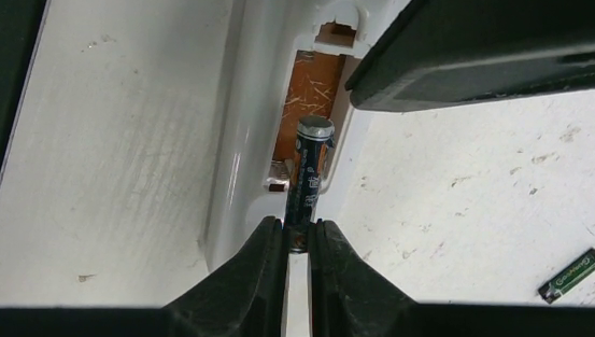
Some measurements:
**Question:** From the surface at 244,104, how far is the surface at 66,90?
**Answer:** 0.056 m

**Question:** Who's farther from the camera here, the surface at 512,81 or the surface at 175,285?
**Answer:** the surface at 175,285

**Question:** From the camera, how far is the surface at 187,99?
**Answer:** 0.159 m

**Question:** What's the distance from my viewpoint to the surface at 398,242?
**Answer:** 0.229 m

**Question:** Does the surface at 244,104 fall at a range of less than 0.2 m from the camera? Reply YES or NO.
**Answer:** YES

